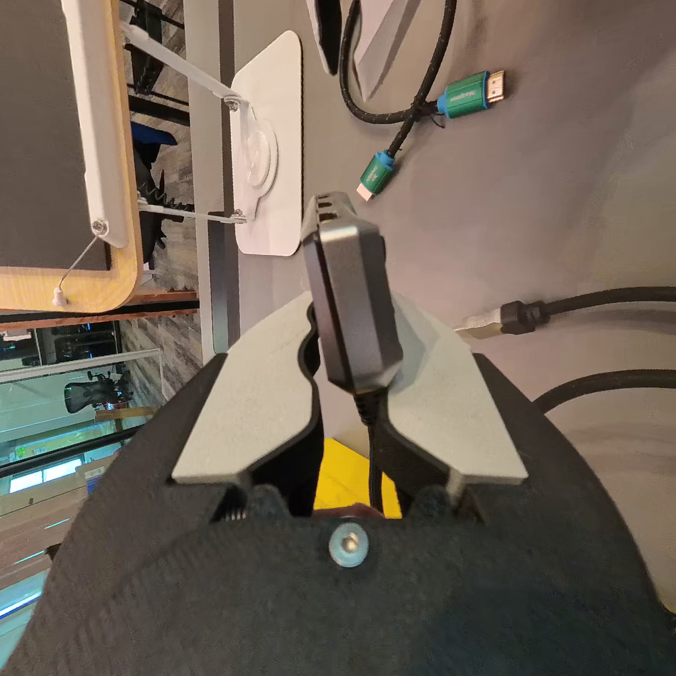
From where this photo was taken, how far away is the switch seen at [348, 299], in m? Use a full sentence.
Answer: The camera is separated from the switch seen at [348, 299] by 0.069 metres.
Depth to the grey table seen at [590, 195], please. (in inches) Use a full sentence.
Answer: In this image, the depth of the grey table seen at [590, 195] is roughly 6.3 inches.
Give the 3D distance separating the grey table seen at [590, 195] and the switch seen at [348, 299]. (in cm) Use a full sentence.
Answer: The distance separating the grey table seen at [590, 195] and the switch seen at [348, 299] is roughly 17.4 centimetres.
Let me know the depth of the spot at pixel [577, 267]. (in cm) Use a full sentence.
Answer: The distance from the camera to the spot at pixel [577, 267] is 17.1 centimetres.
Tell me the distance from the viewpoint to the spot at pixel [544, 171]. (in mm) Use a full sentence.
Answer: The distance from the camera to the spot at pixel [544, 171] is 174 millimetres.
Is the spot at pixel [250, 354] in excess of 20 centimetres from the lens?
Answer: nope
